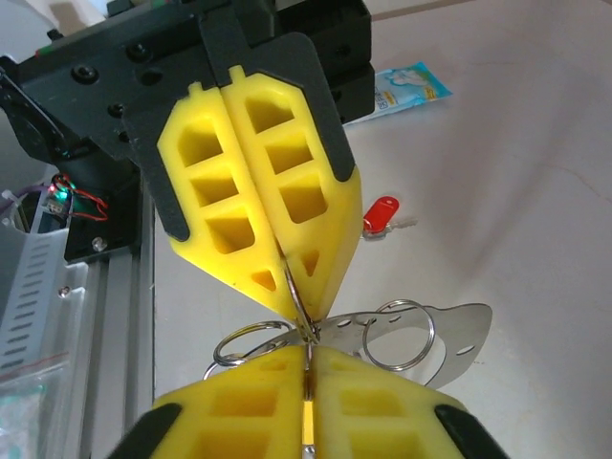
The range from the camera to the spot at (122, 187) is 0.38 m.
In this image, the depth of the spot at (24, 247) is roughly 0.37 m.
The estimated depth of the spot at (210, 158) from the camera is 0.09 m.
